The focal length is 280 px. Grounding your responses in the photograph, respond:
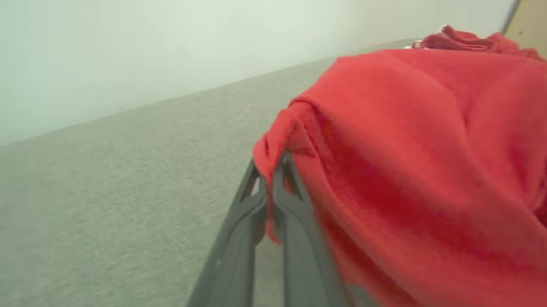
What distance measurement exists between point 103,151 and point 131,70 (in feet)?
0.790

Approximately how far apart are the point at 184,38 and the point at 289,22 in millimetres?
213

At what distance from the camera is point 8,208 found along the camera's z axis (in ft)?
0.612

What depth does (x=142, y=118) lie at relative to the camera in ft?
0.971

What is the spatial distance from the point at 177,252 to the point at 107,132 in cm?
17.2

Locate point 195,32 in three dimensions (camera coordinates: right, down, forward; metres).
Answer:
(-0.130, -0.203, 0.455)

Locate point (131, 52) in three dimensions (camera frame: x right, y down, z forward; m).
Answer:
(-0.220, -0.157, 0.418)

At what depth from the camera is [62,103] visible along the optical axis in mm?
400

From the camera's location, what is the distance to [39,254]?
0.160 metres

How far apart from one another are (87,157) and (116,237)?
10.3 centimetres

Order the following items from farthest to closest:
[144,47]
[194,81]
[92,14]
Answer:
[194,81] → [144,47] → [92,14]

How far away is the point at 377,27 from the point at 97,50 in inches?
24.07

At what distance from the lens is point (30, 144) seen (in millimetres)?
254

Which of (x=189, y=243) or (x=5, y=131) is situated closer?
(x=189, y=243)

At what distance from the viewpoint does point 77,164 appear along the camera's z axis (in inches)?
8.96

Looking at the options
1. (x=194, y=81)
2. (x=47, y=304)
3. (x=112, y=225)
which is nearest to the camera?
(x=47, y=304)

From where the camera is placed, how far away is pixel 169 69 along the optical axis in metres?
0.463

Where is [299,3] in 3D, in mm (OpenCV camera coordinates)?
(52, -293, 534)

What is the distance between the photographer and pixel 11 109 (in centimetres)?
36.7

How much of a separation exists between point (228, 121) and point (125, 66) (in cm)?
25.3

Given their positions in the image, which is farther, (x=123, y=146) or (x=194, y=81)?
(x=194, y=81)

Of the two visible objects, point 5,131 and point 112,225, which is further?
point 5,131

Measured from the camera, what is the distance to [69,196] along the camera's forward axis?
19.7 cm
